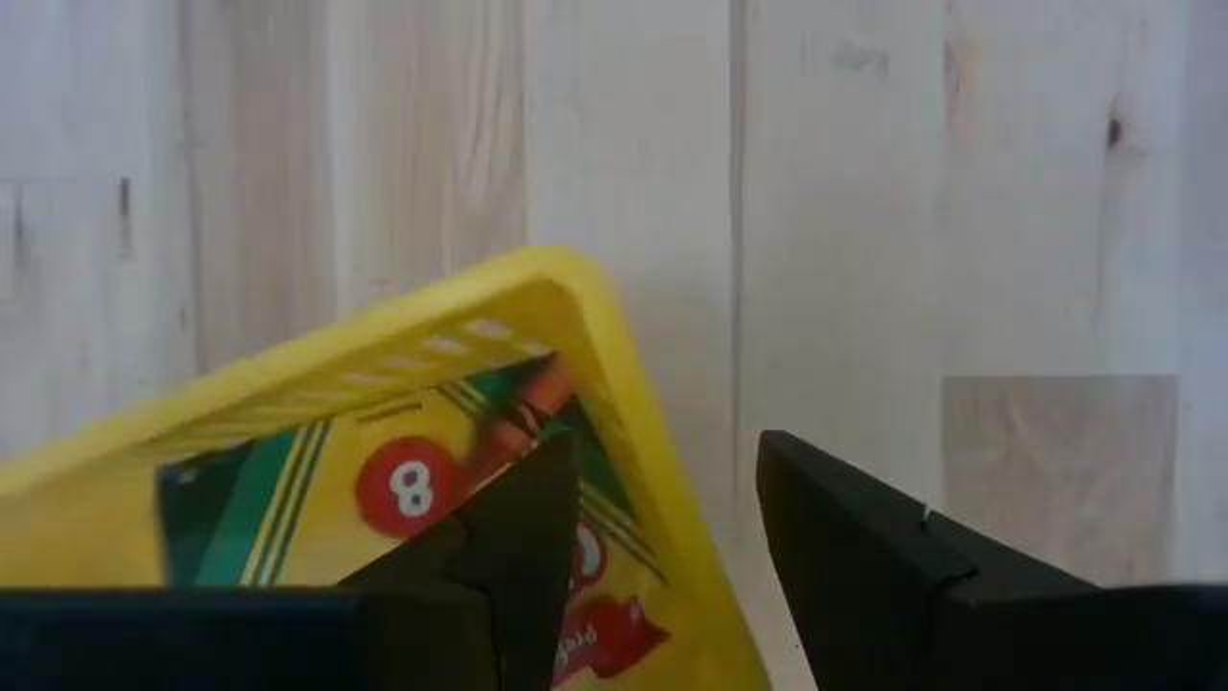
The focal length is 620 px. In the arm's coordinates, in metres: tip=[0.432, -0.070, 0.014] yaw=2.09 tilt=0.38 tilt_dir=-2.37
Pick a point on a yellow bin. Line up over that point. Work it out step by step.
Yellow bin: pixel (79, 511)
Where the gripper would land: (676, 442)
Error right in the image ≈ -0.134 m
Error up in the image ≈ -0.017 m
Image right, in the arm's axes = (cos(yaw), sin(yaw)) = (cos(2.09), sin(2.09)) = (-0.496, 0.868)
Image up, in the arm's axes = (-sin(yaw), cos(yaw)) = (-0.868, -0.496)
Move = error right · image right + error up · image up = -0.134 · (-0.496, 0.868) + (-0.017) · (-0.868, -0.496) = (0.081, -0.108) m
New position = tip + move = (0.432, -0.070) + (0.081, -0.108) = (0.513, -0.178) m
Length of the move = √(0.081² + (-0.108)²) = 0.135 m
Lined up to begin with (within 0.02 m)? 0.135 ≥ 0.02, so no
